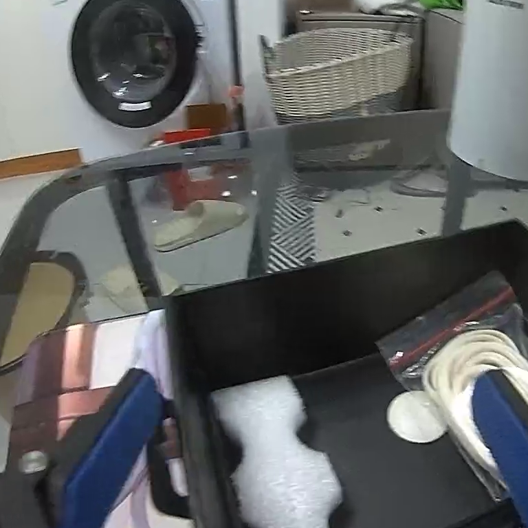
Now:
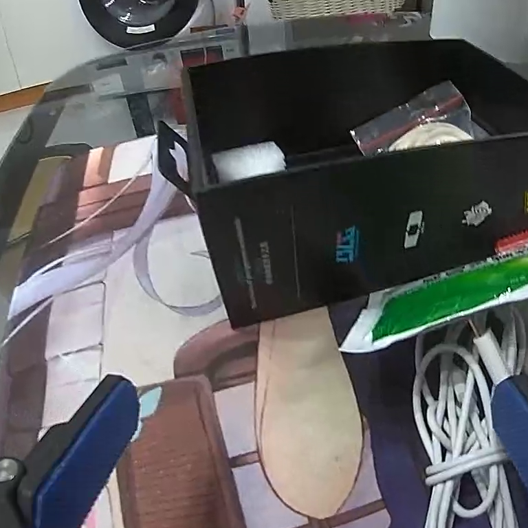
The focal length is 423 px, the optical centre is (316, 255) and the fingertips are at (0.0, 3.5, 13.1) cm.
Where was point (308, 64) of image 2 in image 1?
[321, 277]
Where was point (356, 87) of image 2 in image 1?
[382, 291]
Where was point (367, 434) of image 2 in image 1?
out of view
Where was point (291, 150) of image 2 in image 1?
[305, 368]
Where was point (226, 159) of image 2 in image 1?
[229, 405]
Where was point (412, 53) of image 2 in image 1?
[448, 248]
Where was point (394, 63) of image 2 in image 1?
[428, 262]
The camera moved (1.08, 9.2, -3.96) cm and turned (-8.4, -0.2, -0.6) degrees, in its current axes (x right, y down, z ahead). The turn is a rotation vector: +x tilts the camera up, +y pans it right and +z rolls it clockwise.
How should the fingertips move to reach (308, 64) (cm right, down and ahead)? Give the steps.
Match in image 1: (321, 277)
Lens distortion: too large to triangulate
Depth ≈ 22.2 cm
Right of the camera ≈ -0.4 cm
Down from the camera ≈ -10.8 cm
From the fingertips = (right, down, depth) - fingertips = (-0.4, -10.8, 22.2) - (0.0, 3.5, 13.1) = (-0.4, -14.3, 9.1) cm
Would the fingertips close on that exact spot? no
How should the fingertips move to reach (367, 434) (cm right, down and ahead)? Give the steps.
Match in image 1: out of view, so can't triangulate
Depth ≈ 14.5 cm
Right of the camera ≈ 1.9 cm
Down from the camera ≈ 6.6 cm
From the fingertips = (right, down, depth) - fingertips = (1.9, 6.6, 14.5) - (0.0, 3.5, 13.1) = (1.9, 3.1, 1.4) cm
Would the fingertips close on that exact spot? no
